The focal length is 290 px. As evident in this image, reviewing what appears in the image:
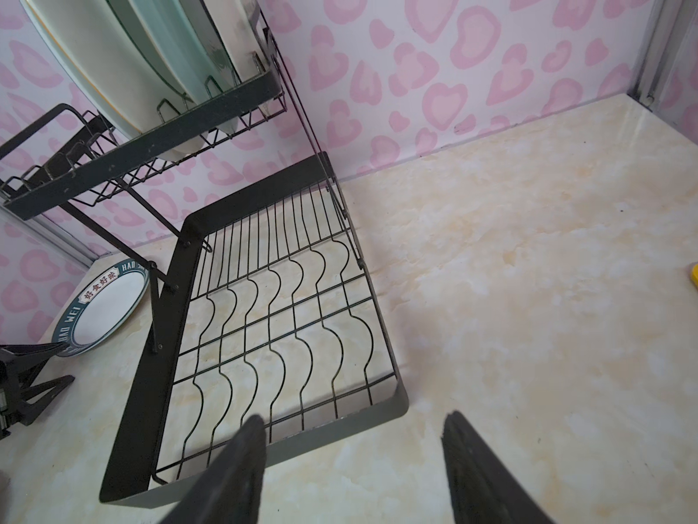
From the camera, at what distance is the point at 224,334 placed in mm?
395

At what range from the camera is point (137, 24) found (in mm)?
230

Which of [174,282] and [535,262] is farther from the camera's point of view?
[174,282]

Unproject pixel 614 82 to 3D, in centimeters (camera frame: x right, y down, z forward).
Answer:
(42.2, -26.6, 46.2)

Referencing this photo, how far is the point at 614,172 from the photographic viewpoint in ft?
1.196

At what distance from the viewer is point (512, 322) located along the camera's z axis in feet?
0.976

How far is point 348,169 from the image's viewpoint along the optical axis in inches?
22.60

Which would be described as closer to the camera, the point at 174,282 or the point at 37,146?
the point at 174,282

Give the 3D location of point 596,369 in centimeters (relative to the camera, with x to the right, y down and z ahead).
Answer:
(21.4, 8.7, 25.1)

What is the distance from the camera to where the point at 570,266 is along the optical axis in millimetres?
312

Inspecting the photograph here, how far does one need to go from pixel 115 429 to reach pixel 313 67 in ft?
1.837

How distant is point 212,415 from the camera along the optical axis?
0.333 metres

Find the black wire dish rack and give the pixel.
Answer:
[333,436]

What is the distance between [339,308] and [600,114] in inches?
18.45

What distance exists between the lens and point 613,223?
0.324 meters

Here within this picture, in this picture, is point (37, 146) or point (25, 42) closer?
point (25, 42)

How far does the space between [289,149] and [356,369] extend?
40.8cm

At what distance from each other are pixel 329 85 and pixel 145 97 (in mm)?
310
